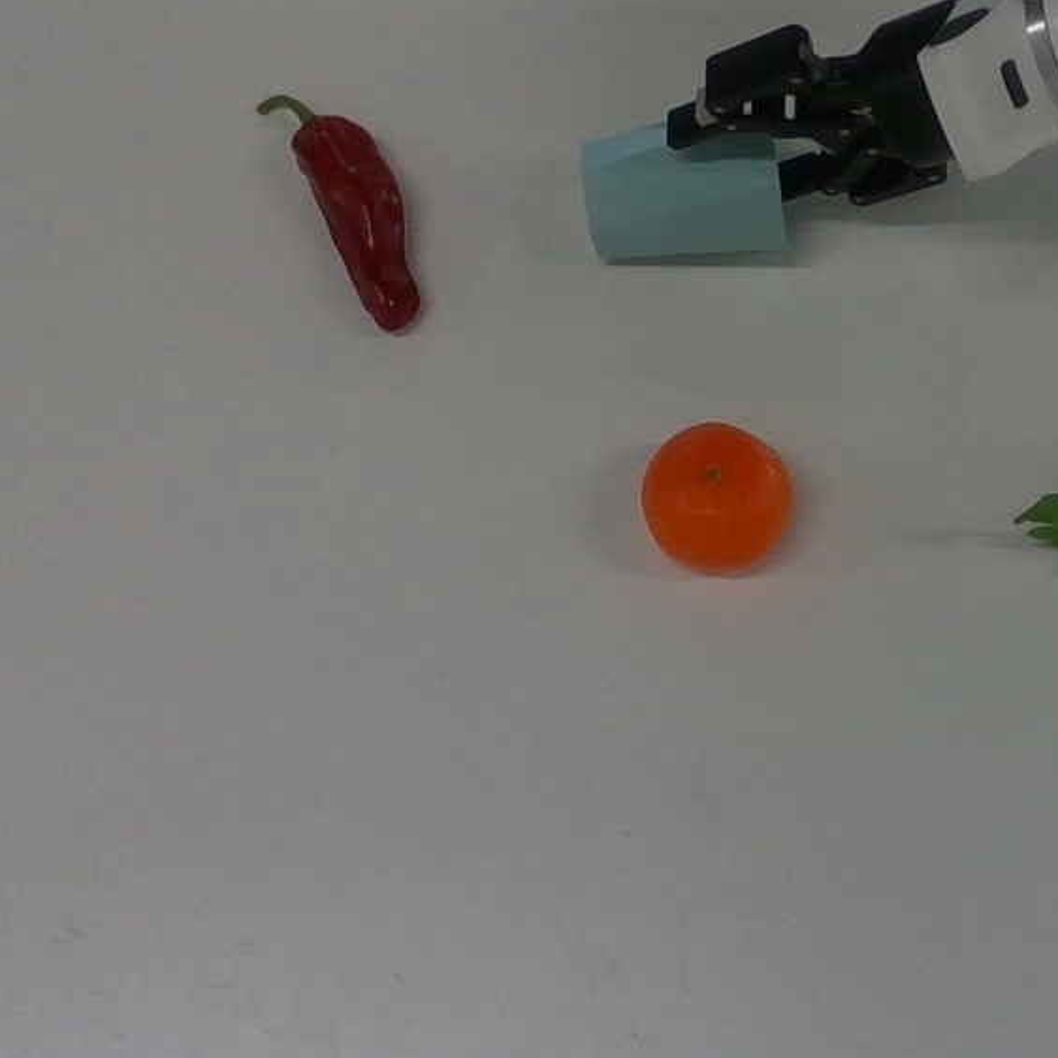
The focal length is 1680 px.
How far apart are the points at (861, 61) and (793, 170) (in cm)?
12.5
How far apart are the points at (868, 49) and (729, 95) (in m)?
0.071
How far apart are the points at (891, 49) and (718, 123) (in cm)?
10.3
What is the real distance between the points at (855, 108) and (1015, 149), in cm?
11.6
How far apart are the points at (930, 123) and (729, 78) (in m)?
0.106
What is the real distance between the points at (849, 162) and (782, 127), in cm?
5.3
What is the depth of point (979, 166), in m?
0.745
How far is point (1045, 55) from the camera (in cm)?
75.1
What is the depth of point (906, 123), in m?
0.807
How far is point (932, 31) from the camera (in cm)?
79.3
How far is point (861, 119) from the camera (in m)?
0.844
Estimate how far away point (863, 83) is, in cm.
81.3
